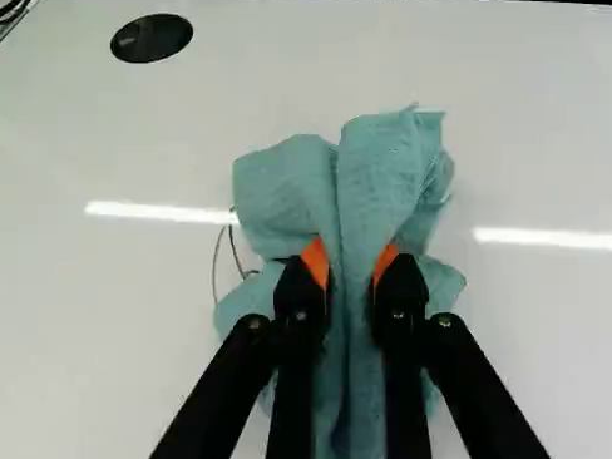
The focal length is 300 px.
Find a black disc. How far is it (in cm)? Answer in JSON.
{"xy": [152, 39], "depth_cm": 32.7}
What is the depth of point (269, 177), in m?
0.199
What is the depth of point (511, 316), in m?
0.193
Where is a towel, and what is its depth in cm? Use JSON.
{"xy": [395, 159], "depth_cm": 16.4}
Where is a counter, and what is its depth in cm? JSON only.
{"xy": [590, 141], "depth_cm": 26.4}
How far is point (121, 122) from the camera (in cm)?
26.8
